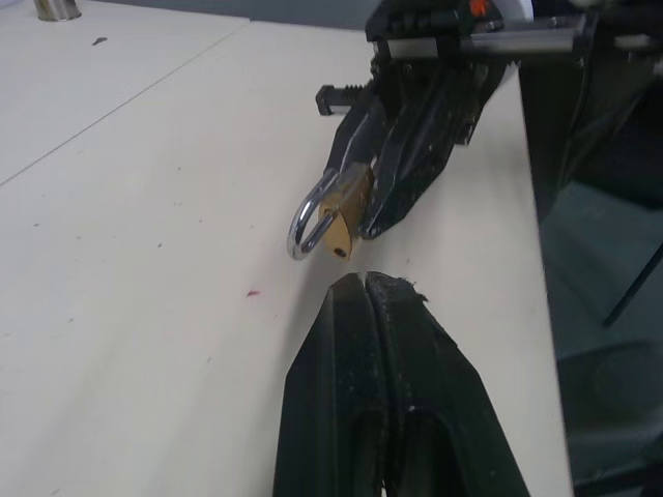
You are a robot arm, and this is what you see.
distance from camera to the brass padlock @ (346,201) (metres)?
I'd estimate 0.124 metres.
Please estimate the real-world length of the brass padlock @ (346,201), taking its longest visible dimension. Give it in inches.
About 1.2 inches, I think.
